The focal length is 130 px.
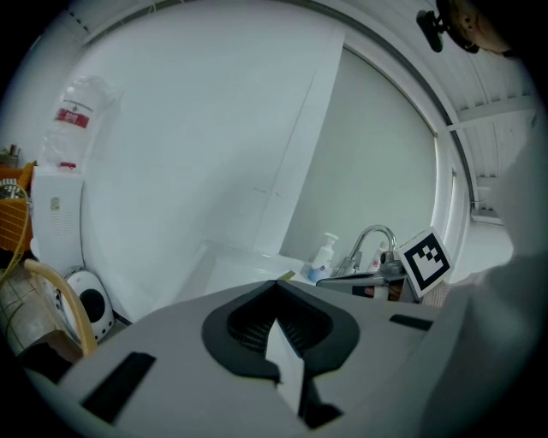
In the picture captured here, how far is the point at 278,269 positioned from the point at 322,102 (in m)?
0.660

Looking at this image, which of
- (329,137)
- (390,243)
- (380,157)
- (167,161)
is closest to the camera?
(390,243)

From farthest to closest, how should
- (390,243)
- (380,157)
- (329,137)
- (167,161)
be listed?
1. (380,157)
2. (329,137)
3. (167,161)
4. (390,243)

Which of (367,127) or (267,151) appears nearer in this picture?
(267,151)

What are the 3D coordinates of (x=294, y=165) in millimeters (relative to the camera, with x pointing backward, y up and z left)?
(-411, 180, -72)

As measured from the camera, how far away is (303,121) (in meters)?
0.393

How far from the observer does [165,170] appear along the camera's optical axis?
0.356m

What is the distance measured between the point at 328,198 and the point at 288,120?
0.398m

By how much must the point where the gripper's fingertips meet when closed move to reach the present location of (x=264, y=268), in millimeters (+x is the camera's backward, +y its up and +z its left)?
(-298, -108, 39)

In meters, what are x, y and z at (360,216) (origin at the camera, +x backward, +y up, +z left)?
(-0.658, 0.013, -0.493)

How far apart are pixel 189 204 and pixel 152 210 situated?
158mm

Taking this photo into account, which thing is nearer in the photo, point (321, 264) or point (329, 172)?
point (321, 264)

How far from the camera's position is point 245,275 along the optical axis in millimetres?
351

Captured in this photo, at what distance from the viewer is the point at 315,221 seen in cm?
62.0

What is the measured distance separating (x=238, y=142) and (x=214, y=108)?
6.74 inches

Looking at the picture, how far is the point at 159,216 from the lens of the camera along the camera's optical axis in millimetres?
372

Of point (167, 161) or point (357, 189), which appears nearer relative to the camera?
point (167, 161)

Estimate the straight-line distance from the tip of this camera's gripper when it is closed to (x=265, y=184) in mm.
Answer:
343

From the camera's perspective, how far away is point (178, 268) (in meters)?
0.402

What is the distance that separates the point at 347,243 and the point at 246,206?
1.940 ft

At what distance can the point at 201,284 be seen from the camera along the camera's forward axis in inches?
9.63

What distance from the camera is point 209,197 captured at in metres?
0.391

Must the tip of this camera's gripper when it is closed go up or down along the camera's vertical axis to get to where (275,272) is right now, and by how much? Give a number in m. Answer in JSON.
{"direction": "down", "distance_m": 0.125}

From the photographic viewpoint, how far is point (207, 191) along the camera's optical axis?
0.388m

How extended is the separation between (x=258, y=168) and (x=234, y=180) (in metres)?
0.086

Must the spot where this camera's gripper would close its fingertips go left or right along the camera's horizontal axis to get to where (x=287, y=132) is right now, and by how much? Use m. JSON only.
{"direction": "right", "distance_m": 0.039}

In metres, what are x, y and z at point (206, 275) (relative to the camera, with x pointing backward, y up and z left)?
(-0.281, -0.139, 0.163)
